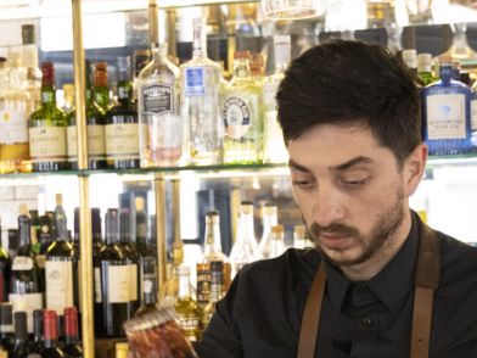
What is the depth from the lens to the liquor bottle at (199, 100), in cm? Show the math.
Edge pixels: (202, 18), (201, 166)
True size across the line of sight ≈ 39.5 cm
Apparent size = √((202 - 201)² + (166 - 18)²) = 148 px
Focal length ≈ 1410 px
Depth = focal length × true size / apparent size = 1410 × 39.5 / 148 = 376.3 cm
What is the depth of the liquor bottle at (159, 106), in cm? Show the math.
Edge pixels: (155, 46), (162, 168)
True size across the line of sight ≈ 32.3 cm
Apparent size = √((162 - 155)² + (168 - 46)²) = 122 px
Depth = focal length × true size / apparent size = 1410 × 32.3 / 122 = 373.3 cm
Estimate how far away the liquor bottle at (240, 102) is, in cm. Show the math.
Edge pixels: (241, 52), (241, 164)
True size across the line of sight ≈ 29.7 cm
Apparent size = 164 - 52 = 112 px
Depth = focal length × true size / apparent size = 1410 × 29.7 / 112 = 373.9 cm
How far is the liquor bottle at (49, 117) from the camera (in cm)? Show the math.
Edge pixels: (48, 61), (48, 172)
True size across the line of sight ≈ 30.2 cm
Apparent size = 172 - 61 = 111 px
Depth = focal length × true size / apparent size = 1410 × 30.2 / 111 = 383.6 cm
